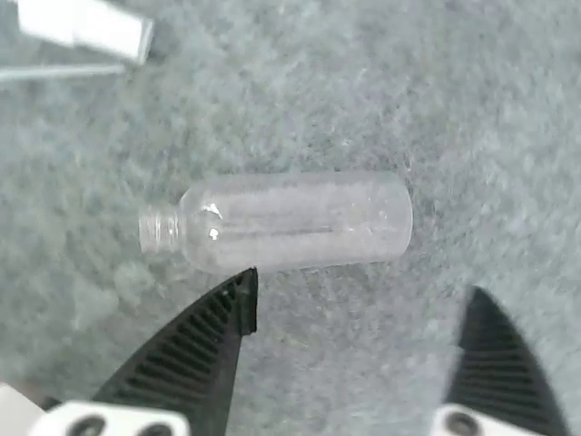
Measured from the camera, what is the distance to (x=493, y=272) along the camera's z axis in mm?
252

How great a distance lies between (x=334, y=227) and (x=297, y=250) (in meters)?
0.023

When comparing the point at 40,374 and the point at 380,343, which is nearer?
the point at 40,374

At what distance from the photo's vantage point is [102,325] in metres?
0.184

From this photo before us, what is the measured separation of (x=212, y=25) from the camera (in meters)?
0.181

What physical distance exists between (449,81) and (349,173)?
7.6 cm

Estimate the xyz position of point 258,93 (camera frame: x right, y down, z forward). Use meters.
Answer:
(-0.019, -0.059, 0.191)

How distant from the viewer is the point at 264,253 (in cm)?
20.3

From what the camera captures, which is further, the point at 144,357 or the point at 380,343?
the point at 380,343

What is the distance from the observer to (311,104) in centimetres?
20.0

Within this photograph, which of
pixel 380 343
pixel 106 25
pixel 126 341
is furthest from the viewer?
pixel 380 343

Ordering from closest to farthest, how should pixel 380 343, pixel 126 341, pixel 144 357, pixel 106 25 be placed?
pixel 144 357
pixel 106 25
pixel 126 341
pixel 380 343

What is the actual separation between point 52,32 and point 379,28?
14.5 centimetres

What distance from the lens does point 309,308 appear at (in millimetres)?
216

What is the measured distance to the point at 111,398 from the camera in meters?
0.079

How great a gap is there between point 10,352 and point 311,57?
188mm

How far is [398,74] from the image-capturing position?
0.213m

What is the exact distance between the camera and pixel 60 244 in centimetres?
17.4

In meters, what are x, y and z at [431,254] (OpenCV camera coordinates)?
(0.076, 0.021, 0.236)

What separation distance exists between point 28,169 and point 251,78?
101mm

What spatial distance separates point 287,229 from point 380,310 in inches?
2.91

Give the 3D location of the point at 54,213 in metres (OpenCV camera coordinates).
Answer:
(-0.102, -0.002, 0.172)
